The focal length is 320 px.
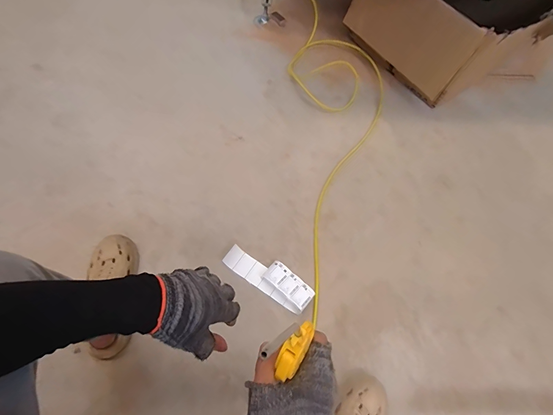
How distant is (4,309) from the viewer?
31.0cm

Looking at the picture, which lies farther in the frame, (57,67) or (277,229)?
(57,67)

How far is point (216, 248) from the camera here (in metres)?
0.862

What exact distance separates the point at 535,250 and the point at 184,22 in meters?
1.401

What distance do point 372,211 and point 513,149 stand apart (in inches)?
23.31

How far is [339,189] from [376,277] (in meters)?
0.281

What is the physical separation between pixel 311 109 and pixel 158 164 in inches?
21.74

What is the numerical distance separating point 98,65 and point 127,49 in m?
0.127

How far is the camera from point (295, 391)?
282 millimetres

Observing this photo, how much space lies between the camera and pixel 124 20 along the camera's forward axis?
1.190m

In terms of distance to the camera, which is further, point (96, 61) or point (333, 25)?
point (333, 25)

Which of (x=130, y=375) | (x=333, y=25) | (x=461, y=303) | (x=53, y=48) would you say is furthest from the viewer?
(x=333, y=25)

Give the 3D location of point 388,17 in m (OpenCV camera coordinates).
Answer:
(0.379, -0.639, 1.065)

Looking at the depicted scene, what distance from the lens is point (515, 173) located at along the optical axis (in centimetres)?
105.8

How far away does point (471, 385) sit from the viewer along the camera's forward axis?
2.475ft

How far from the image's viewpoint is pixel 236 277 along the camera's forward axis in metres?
0.827

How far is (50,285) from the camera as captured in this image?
33.0 centimetres

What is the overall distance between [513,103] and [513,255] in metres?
0.586

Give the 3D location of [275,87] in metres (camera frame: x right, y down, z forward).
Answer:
(-0.004, -0.437, 1.144)

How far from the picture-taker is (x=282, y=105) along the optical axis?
1.120 meters

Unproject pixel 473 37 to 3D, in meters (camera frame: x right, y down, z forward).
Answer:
(0.569, -0.490, 0.913)

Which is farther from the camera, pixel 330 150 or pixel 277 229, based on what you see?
pixel 330 150

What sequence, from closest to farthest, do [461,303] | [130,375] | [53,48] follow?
[130,375] < [461,303] < [53,48]
